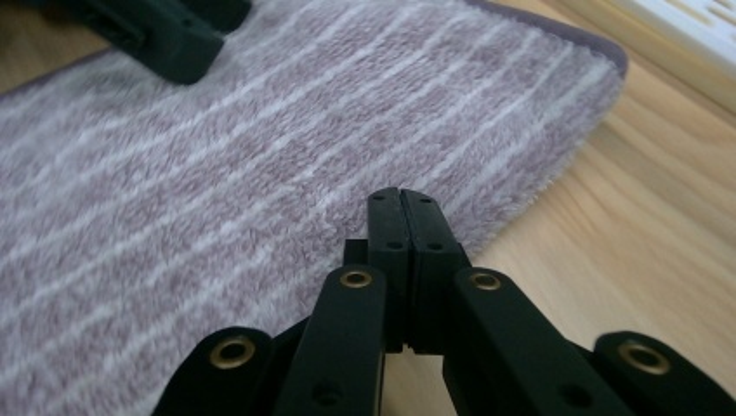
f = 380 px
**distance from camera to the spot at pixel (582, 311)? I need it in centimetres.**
11.1

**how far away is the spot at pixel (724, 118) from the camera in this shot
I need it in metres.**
0.146

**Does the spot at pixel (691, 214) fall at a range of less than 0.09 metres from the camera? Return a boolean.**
False

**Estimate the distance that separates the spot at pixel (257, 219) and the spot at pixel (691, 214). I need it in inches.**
5.6

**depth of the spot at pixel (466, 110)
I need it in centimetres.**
14.0

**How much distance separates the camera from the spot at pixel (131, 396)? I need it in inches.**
3.8

